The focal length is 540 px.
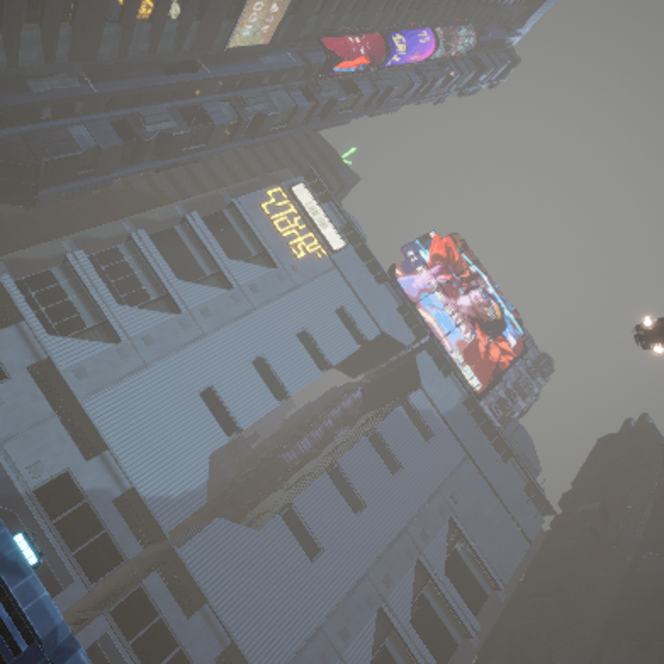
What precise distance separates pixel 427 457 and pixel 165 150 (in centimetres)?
4111

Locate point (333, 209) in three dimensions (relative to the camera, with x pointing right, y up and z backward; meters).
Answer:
(0.37, 15.05, -65.54)

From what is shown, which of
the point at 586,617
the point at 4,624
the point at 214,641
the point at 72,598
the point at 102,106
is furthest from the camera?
the point at 586,617

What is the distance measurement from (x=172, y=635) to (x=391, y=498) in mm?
22225

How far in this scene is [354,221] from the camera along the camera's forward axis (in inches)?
2963

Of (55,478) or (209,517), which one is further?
(209,517)

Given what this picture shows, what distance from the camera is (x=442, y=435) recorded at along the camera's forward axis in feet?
197

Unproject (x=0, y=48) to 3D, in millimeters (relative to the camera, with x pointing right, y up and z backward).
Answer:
(-24109, 20849, -39933)

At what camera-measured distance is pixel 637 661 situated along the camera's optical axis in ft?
159

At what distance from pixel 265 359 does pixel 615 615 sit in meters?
42.5

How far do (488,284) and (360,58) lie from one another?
34473 millimetres

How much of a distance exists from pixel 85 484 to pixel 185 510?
766 cm

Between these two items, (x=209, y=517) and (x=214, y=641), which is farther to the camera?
(x=209, y=517)

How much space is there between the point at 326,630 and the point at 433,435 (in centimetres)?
2223

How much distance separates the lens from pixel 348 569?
4897 cm

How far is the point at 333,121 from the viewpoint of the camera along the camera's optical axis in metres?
70.7

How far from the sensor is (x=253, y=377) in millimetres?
51618

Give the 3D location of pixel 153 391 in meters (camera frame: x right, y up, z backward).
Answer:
(-14.73, -4.81, -46.62)

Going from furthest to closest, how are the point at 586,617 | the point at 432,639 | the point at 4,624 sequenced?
the point at 586,617, the point at 432,639, the point at 4,624

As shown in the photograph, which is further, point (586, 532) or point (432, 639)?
point (586, 532)

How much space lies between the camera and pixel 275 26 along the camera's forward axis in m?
56.3

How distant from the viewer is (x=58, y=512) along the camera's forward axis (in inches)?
1587

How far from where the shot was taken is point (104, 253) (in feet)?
163
